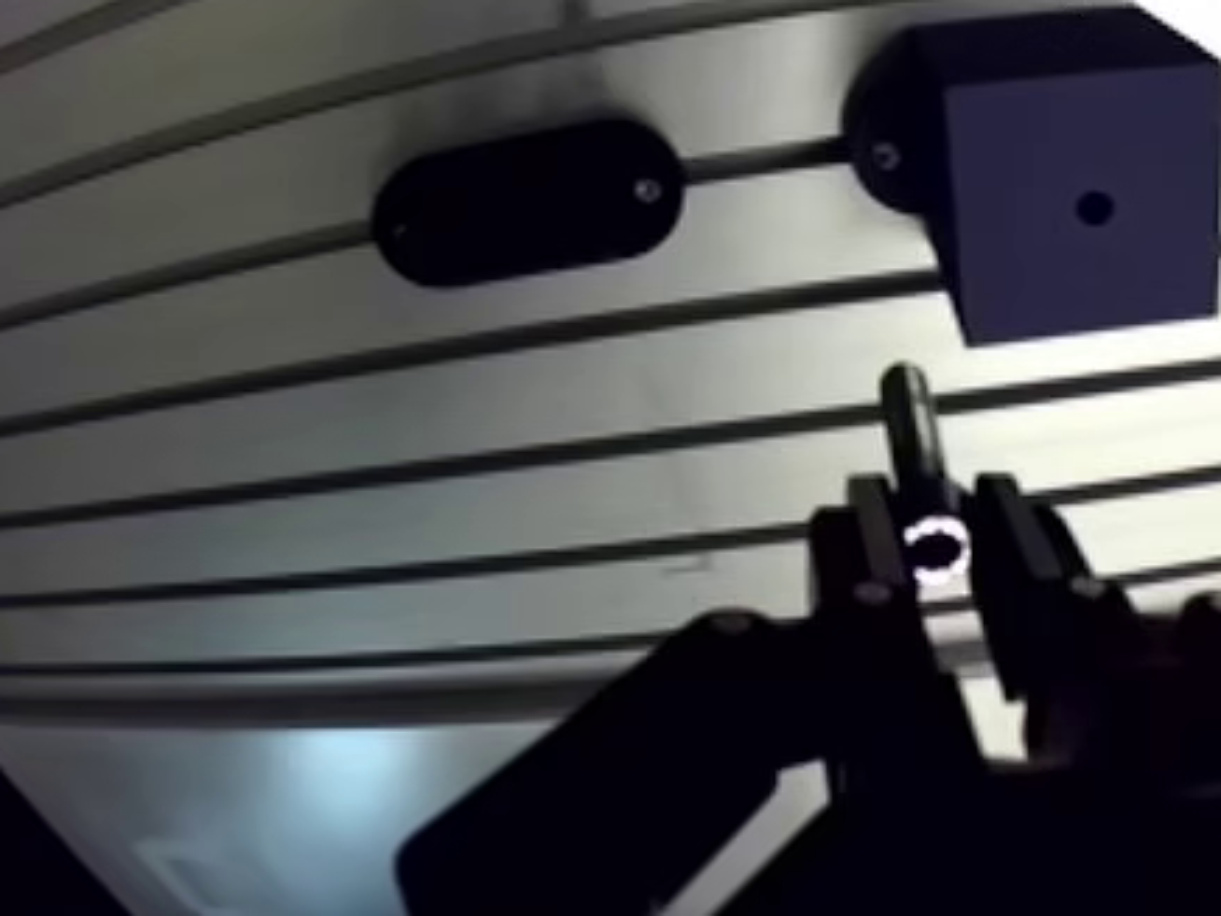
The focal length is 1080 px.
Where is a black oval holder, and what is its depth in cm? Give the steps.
Location: (525, 197)
Endpoints: (511, 131), (543, 273)
Size in pixels = √((543 − 511)² + (273 − 131)²) = 146 px
Actual size ≈ 4.6 cm
Distance = focal length × actual size ÷ size in pixels = 1080 × 4.6 ÷ 146 = 34.0 cm
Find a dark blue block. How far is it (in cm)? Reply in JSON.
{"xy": [1073, 155], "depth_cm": 25.7}
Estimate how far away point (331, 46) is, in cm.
31.2
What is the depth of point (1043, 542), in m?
0.152
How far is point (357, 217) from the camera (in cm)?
34.6
